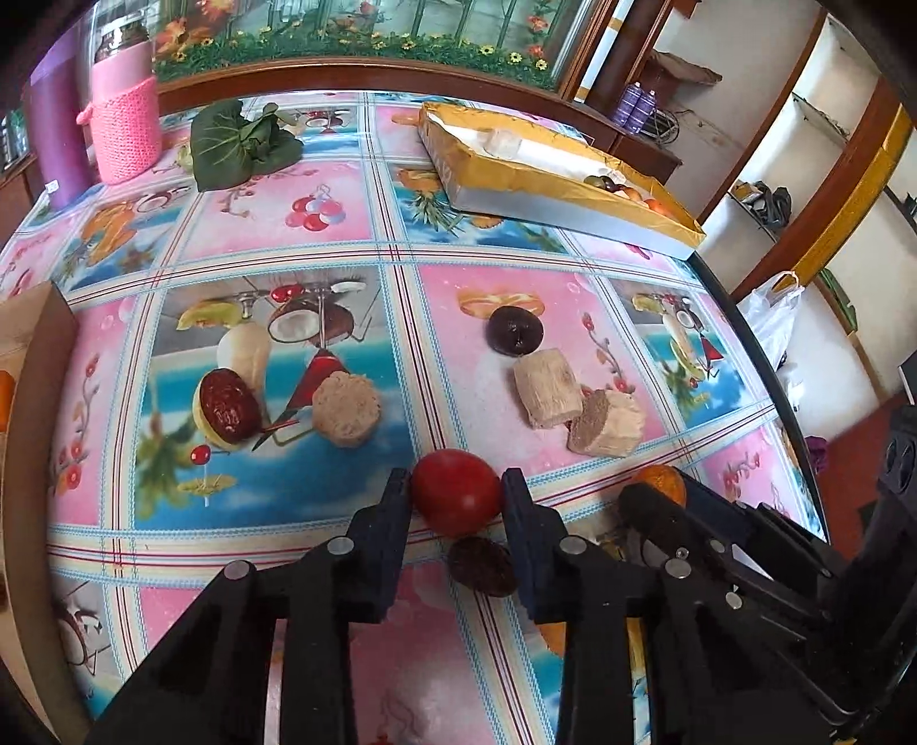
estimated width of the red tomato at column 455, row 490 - 0.028 m.
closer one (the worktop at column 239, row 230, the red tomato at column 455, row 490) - The red tomato.
